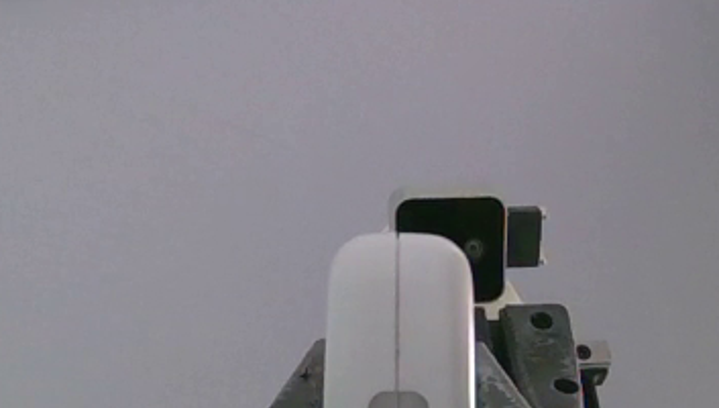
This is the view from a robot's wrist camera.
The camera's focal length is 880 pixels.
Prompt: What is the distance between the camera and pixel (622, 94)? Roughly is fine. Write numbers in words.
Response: thirty-seven inches

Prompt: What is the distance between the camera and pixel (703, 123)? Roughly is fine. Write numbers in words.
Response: thirty-seven inches

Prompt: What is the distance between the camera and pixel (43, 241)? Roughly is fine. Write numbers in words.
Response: thirty-five inches

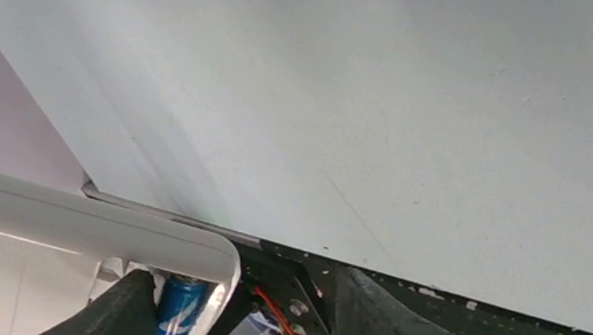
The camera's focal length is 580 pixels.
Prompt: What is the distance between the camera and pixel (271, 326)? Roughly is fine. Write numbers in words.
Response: twenty-one inches

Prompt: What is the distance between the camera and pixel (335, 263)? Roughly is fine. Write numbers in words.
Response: fourteen inches

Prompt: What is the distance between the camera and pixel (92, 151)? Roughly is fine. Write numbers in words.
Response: twenty-two inches

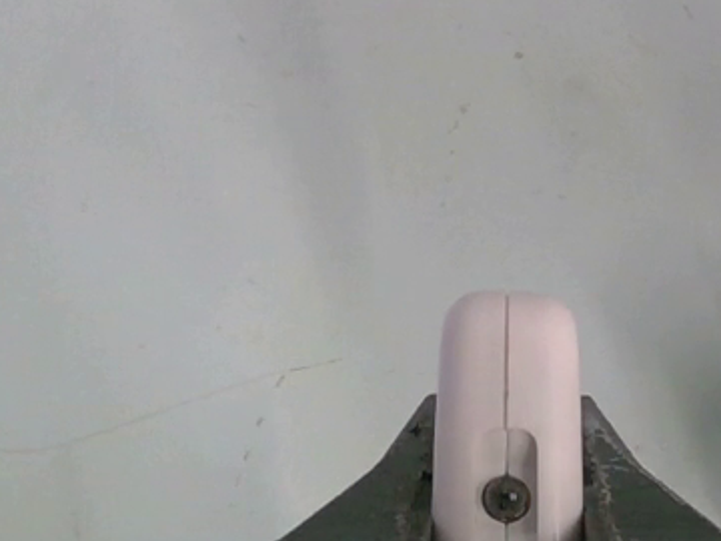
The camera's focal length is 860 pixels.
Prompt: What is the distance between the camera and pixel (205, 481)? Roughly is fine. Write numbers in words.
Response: fifteen inches

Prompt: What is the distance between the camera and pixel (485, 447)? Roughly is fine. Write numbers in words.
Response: four inches

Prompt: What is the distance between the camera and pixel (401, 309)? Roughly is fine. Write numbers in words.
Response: sixteen inches

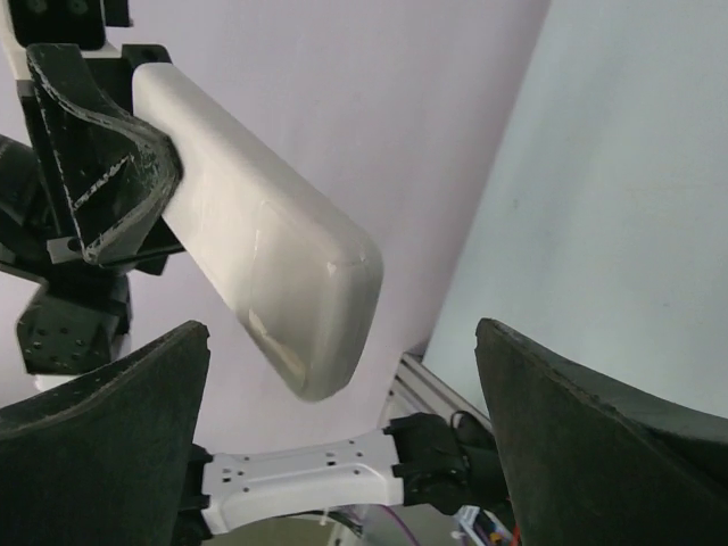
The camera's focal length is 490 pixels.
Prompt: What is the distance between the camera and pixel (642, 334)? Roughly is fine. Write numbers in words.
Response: eighteen inches

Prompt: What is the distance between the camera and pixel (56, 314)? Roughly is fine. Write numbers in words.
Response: twelve inches

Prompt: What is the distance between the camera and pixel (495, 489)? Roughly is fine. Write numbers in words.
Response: twenty inches

